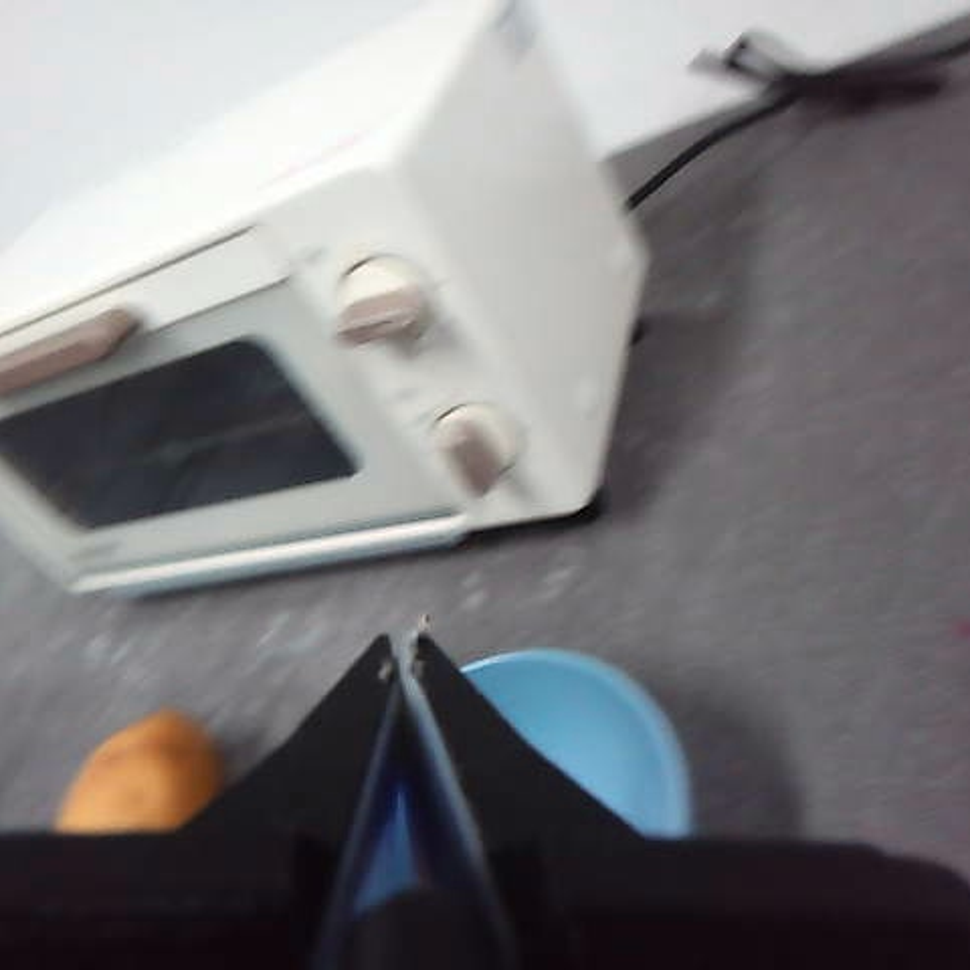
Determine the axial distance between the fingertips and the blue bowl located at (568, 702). 15 centimetres.
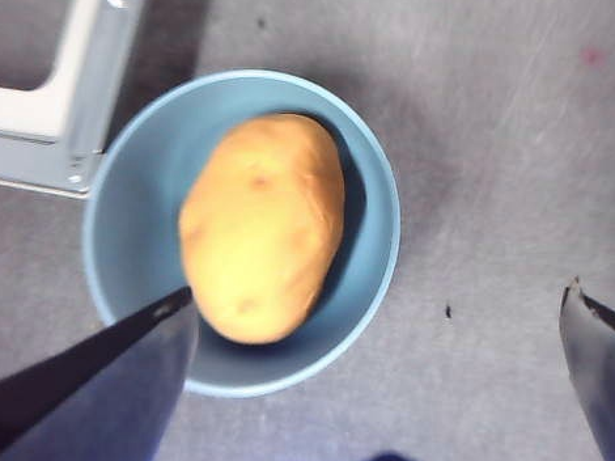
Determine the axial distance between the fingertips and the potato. 8 centimetres.
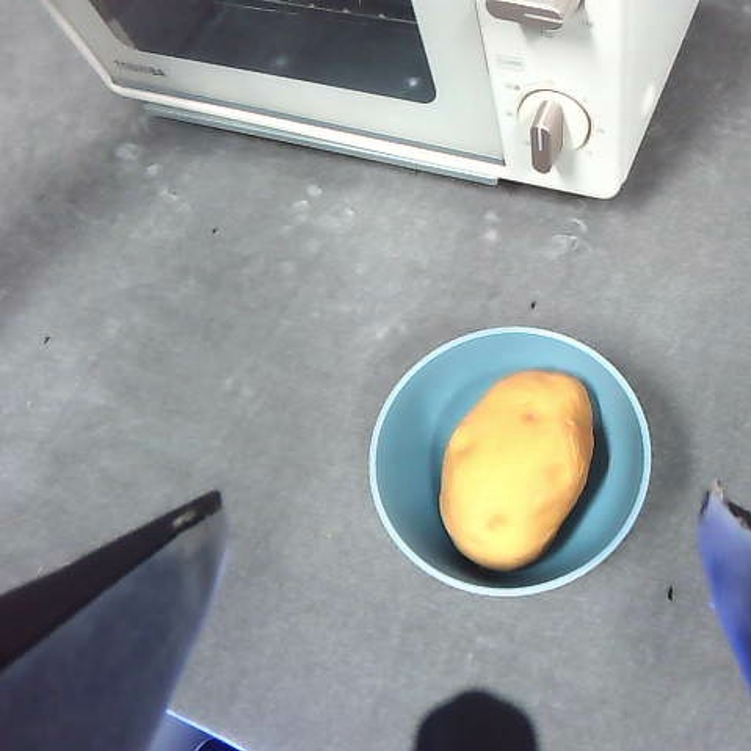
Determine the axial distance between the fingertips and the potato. 15 centimetres.
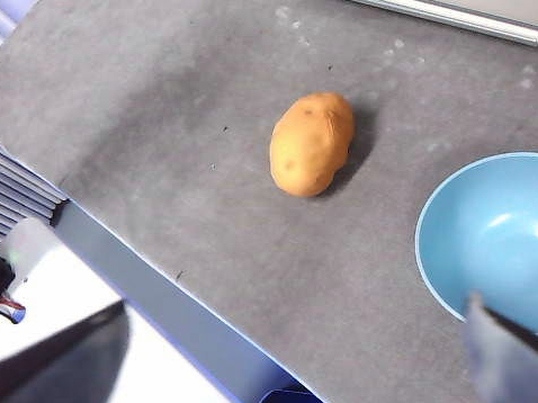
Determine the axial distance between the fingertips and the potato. 29 centimetres.
